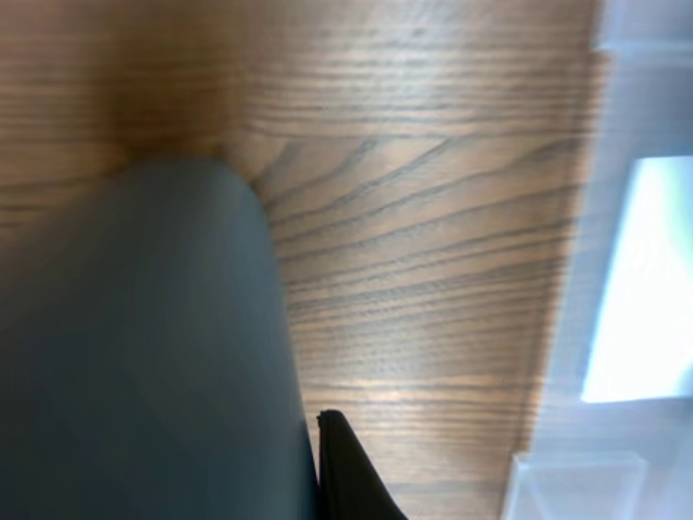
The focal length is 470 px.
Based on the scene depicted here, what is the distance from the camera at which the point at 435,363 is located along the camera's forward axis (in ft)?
0.776

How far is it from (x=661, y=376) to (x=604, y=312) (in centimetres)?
5.1

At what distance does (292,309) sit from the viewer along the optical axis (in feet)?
0.717

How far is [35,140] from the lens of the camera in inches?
7.09

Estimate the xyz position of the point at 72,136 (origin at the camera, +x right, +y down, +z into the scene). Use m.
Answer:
(-0.110, -0.050, 0.181)

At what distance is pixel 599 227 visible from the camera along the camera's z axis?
0.699ft

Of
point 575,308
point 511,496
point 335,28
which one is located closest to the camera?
point 335,28

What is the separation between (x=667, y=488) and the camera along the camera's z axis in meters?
0.282

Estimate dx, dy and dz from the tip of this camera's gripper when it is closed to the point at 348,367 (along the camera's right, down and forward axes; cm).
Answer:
(0.9, 1.9, 13.9)

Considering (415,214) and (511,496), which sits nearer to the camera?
(415,214)

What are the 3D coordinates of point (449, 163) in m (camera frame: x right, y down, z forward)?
(0.042, -0.040, 0.197)

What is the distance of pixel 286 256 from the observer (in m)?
0.208

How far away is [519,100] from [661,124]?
60 millimetres

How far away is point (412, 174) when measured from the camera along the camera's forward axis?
0.198 m

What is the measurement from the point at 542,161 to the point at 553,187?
1.3 centimetres

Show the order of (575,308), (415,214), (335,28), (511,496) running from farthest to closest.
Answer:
(511,496), (575,308), (415,214), (335,28)

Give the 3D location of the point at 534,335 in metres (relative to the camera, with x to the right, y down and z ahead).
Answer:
(0.091, 0.037, 0.234)

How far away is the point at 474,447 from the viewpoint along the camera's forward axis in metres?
0.260

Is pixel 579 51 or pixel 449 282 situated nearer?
pixel 579 51

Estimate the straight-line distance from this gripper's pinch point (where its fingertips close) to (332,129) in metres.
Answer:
0.127

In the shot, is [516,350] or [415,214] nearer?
[415,214]

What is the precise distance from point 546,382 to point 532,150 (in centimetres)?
11.9

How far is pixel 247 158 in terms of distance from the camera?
0.190 m

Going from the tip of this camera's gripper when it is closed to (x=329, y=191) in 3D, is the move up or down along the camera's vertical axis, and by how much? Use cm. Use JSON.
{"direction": "up", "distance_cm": 6.3}

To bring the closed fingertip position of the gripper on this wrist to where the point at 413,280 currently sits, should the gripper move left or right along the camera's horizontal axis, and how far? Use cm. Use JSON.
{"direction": "right", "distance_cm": 3.8}

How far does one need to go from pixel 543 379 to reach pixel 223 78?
0.680ft

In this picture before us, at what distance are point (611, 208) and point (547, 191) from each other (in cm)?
3.0
